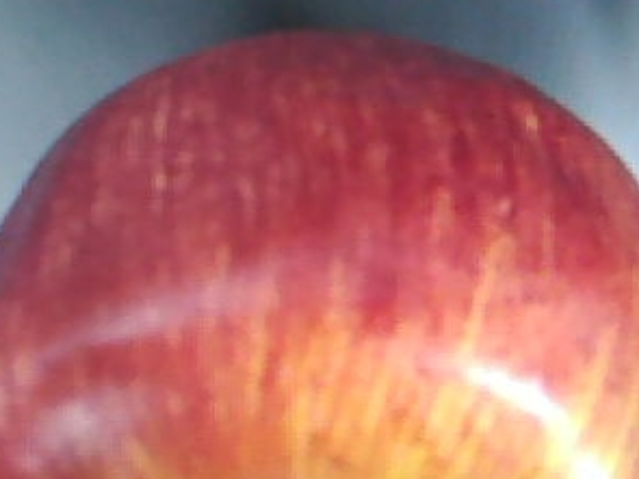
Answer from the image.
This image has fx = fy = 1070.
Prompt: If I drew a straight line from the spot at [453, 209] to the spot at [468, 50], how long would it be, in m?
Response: about 0.086 m

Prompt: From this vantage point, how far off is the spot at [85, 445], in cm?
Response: about 8.6 cm

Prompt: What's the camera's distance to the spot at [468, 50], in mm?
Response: about 163 mm

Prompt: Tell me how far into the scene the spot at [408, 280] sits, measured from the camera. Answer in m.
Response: about 0.078 m

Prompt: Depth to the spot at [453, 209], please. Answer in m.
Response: about 0.082 m

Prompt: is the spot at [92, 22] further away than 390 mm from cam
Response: no

